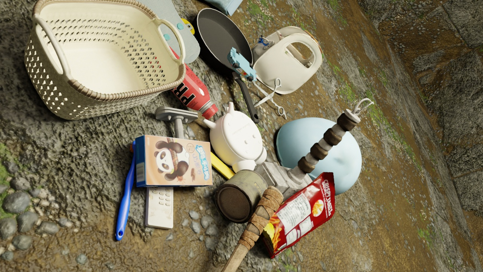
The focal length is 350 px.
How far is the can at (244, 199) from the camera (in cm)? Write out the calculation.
Endpoints: (253, 170), (226, 218)
Real size ≈ 11.3 cm
Size in pixels = √((253 − 226)² + (218 − 170)²) = 55 px
Depth = focal length × real size / size in pixels = 350 × 11.3 / 55 = 71.9 cm
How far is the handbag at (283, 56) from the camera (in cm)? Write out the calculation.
Endpoints: (253, 60), (322, 60)
Real size ≈ 20.9 cm
Size in pixels = 322 − 253 = 69 px
Depth = focal length × real size / size in pixels = 350 × 20.9 / 69 = 106.0 cm
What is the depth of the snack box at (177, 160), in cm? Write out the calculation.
Endpoints: (134, 160), (210, 158)
Real size ≈ 14.1 cm
Size in pixels = √((210 − 134)² + (160 − 158)²) = 76 px
Depth = focal length × real size / size in pixels = 350 × 14.1 / 76 = 64.9 cm
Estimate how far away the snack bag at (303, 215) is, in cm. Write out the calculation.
Endpoints: (264, 241), (334, 188)
Real size ≈ 19.6 cm
Size in pixels = √((334 − 264)² + (241 − 188)²) = 88 px
Depth = focal length × real size / size in pixels = 350 × 19.6 / 88 = 78.0 cm
